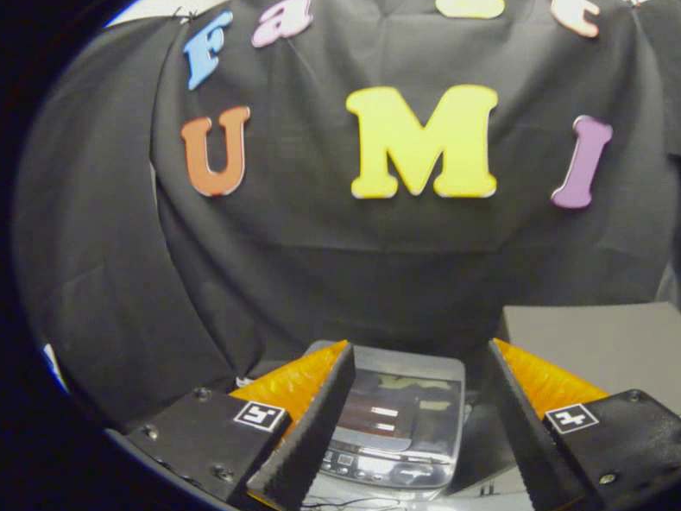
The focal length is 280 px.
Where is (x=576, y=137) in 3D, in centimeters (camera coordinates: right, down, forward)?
(57.4, -35.0, 45.0)

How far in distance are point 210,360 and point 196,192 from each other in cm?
81.4

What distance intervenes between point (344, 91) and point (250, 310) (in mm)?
941

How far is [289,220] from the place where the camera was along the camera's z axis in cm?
81.9

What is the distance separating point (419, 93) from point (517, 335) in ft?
2.07

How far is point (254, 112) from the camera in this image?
2.354ft

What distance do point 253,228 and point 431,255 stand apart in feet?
1.85

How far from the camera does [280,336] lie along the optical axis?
1098mm

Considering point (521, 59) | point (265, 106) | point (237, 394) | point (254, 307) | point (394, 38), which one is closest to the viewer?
point (237, 394)

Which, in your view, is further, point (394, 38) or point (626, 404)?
point (394, 38)

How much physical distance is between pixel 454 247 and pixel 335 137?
46.0 centimetres

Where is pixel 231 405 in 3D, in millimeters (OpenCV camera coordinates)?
(-47, 63, 84)

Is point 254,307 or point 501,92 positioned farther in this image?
point 254,307

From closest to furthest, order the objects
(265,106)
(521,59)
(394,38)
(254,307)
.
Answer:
(521,59) → (394,38) → (265,106) → (254,307)

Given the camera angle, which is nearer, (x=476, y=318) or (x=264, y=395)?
(x=264, y=395)

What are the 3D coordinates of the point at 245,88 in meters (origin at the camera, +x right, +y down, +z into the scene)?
(-0.360, -0.576, 0.694)

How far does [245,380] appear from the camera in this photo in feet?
3.98

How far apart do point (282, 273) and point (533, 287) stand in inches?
31.57

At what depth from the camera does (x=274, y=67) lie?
63.8 cm

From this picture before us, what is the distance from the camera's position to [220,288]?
1073 mm

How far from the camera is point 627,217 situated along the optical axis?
45.3cm

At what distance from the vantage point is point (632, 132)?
0.36 metres

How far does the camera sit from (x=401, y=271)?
0.78m
